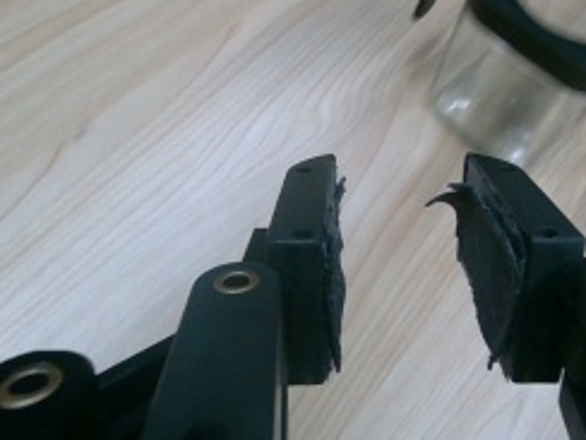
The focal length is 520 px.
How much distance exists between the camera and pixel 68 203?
244mm

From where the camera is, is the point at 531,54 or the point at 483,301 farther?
the point at 531,54

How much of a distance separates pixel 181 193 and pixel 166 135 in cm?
3.3

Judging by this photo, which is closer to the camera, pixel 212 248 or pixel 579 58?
pixel 579 58

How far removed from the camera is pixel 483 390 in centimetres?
21.0

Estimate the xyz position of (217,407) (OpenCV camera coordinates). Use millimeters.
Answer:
(-8, 20, 58)

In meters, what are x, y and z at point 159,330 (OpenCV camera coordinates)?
(-0.053, 0.044, 0.220)

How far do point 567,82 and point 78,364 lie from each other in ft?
0.638

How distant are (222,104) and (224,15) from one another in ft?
0.207

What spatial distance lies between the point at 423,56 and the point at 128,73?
16.0 cm

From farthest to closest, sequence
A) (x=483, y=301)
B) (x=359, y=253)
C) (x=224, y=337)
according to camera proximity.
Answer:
(x=359, y=253) > (x=483, y=301) > (x=224, y=337)

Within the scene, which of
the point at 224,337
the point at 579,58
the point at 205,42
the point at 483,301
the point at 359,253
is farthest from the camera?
the point at 205,42

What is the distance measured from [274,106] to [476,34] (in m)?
0.107

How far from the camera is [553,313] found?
0.076 m

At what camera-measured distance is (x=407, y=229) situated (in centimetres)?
24.2

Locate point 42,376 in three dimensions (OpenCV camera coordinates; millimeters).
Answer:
(-29, 18, 66)

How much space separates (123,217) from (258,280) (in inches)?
6.99

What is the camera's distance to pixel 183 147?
0.849 ft

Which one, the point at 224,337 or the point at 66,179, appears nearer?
the point at 224,337

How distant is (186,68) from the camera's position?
281 mm

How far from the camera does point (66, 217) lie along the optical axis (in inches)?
9.50

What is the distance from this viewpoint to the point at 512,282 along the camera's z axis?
7.9 cm

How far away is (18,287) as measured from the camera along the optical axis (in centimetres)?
22.7
